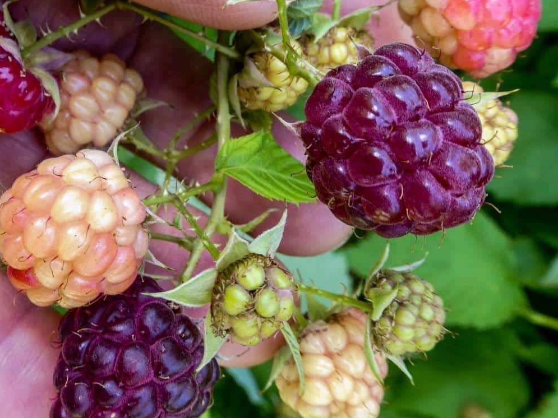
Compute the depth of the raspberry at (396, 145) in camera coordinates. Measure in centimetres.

9.6 cm

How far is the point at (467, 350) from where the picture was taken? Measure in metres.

0.187 m

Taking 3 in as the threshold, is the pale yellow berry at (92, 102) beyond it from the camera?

yes

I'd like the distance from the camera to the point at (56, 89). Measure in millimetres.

118 mm

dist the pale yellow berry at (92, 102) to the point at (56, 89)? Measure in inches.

0.2 in

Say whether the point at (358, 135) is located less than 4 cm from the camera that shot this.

no

